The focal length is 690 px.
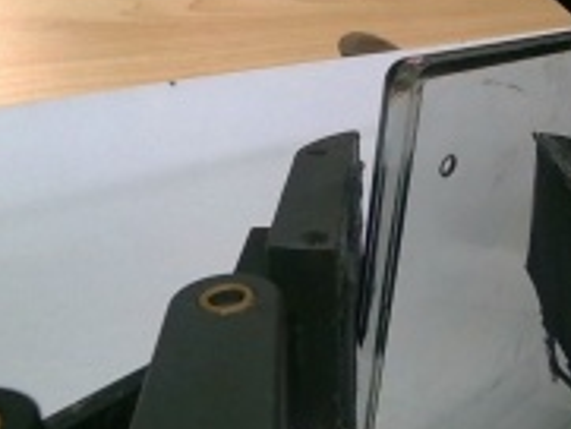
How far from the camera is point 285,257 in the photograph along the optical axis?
79mm

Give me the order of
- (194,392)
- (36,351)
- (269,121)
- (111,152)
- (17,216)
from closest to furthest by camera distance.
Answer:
(194,392), (36,351), (17,216), (111,152), (269,121)

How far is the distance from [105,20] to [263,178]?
0.136 meters

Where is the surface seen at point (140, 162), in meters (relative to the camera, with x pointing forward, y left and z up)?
(0.269, 0.054, 0.020)

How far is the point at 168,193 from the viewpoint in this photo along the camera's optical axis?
263mm

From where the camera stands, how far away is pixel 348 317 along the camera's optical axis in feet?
0.272

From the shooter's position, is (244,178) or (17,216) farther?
(244,178)

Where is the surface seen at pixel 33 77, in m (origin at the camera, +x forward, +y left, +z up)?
(0.315, 0.109, 0.061)

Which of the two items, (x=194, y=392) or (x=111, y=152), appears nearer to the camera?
(x=194, y=392)

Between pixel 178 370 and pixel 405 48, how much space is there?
1.162ft

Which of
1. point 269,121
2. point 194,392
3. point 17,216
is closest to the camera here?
point 194,392

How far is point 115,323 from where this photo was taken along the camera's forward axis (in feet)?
0.729

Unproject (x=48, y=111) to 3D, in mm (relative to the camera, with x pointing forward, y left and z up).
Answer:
(273, 89, 39)

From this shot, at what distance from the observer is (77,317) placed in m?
0.221

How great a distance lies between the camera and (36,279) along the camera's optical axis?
225 mm

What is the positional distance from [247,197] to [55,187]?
6.9 cm

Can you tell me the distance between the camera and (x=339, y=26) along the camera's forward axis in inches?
16.64

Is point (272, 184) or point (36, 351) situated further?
point (272, 184)

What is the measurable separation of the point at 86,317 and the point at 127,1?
0.209 meters

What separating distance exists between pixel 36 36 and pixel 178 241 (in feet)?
0.476

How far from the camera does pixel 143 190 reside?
26.1 cm

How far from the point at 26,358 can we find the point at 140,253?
5.0 cm

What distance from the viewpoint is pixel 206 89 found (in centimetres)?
30.9
